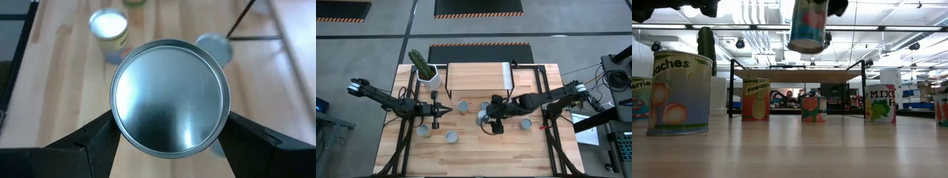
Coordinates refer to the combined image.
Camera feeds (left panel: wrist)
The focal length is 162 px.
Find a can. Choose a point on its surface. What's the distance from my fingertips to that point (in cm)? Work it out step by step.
Where the fingertips would meet: at (172, 116), depth ≈ 10.9 cm
Can: at (170, 99), depth ≈ 8.9 cm
Ahead = object depth - fingertip depth = 8.9 - 10.9 = -2.0 cm
Right of the fingertips ≈ -0.3 cm
Down from the fingertips ≈ -1.3 cm
Straight-line distance = √(ahead² + right² + down²) = √((-2.0)² + (-0.3)² + (-1.3)²) = 2.4 cm
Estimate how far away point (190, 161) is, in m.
0.300
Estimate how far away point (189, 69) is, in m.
0.092
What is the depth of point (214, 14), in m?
0.431
